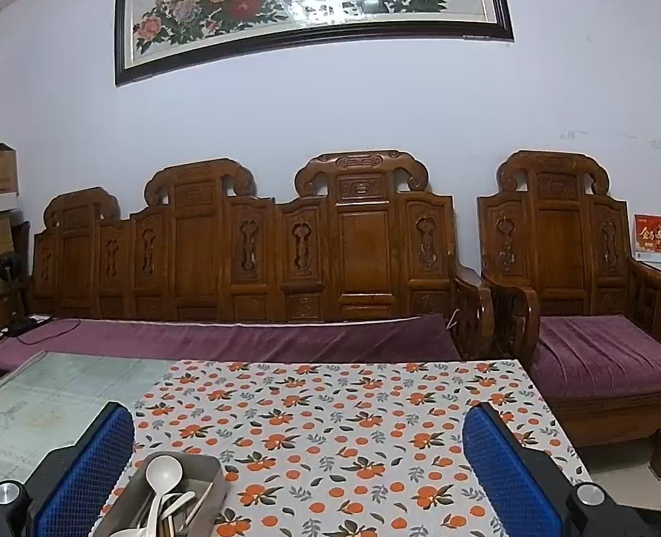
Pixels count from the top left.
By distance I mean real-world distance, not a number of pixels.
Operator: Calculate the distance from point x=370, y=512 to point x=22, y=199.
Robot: 8.0 feet.
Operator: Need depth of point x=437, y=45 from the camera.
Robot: 4.8 feet.
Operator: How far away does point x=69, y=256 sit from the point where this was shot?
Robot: 5.8 feet.
